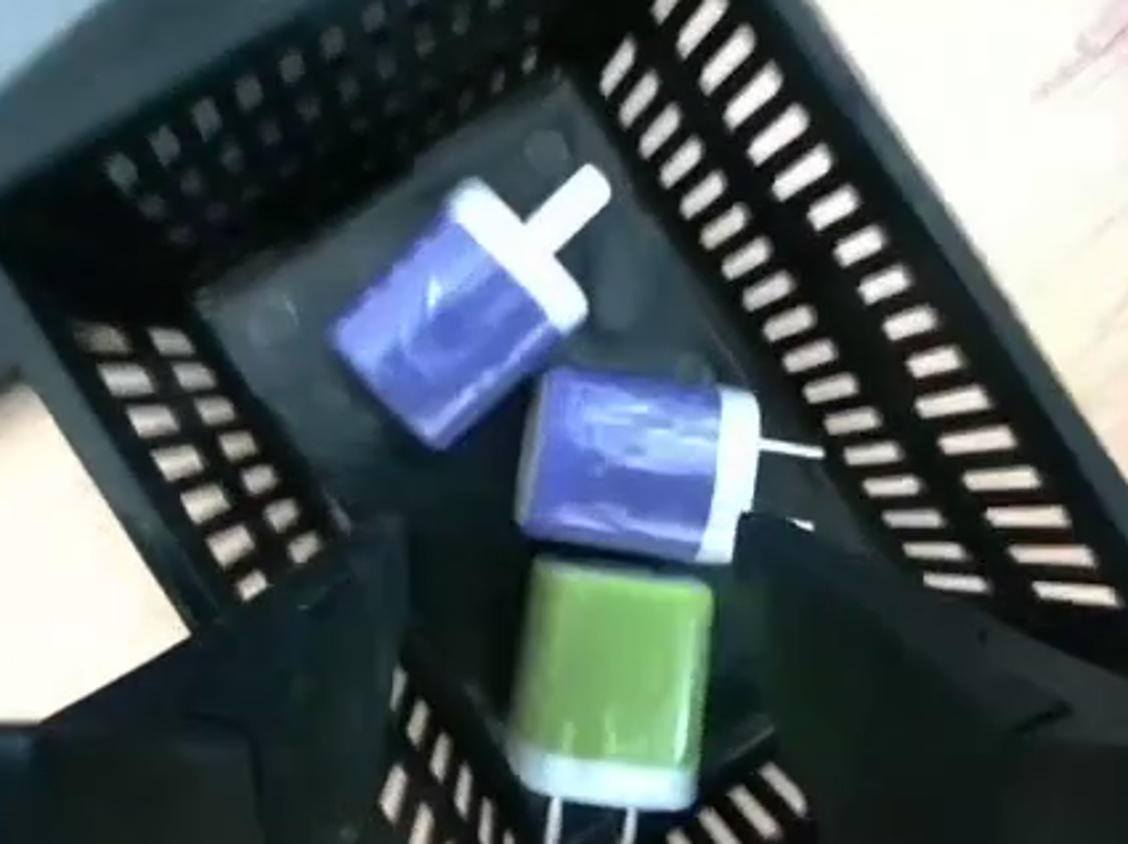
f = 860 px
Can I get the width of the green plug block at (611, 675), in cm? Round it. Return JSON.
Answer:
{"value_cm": 3}
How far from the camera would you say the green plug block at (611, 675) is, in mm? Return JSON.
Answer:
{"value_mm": 123}
